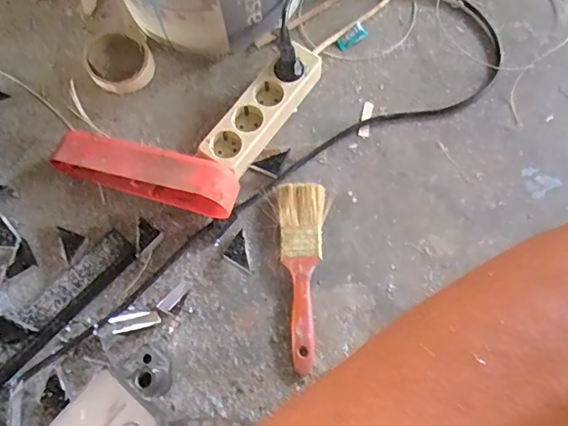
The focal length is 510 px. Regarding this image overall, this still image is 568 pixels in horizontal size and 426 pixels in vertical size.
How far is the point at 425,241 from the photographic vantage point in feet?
2.003

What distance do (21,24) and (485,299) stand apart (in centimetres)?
80.2

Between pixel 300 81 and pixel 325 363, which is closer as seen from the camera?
pixel 325 363

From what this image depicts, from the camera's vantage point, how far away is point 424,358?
136 millimetres

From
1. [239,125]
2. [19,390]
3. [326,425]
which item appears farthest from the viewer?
[239,125]

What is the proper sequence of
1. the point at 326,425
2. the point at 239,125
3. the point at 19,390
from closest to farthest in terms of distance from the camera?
the point at 326,425, the point at 19,390, the point at 239,125

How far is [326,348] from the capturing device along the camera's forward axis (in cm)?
57.3

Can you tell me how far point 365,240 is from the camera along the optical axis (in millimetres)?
614

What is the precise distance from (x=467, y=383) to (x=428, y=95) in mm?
602

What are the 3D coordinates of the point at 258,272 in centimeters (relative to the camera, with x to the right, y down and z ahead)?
(-3.0, 7.1, 60.3)

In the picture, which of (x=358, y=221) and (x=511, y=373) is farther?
(x=358, y=221)

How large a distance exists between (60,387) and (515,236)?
546mm

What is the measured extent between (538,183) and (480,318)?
1.825 ft

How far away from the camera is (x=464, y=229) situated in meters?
0.614

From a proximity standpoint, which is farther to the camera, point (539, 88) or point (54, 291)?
point (539, 88)

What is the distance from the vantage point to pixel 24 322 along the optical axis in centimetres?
56.9

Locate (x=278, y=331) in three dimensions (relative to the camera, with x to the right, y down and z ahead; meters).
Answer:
(-0.007, 0.136, 0.580)

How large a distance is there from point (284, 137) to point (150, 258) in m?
0.228

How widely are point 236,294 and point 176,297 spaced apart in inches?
2.74

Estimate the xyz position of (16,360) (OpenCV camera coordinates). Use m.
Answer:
(-0.291, 0.160, 0.553)

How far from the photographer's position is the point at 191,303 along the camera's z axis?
592 millimetres

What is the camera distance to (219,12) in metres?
0.633

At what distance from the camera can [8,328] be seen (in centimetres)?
55.3
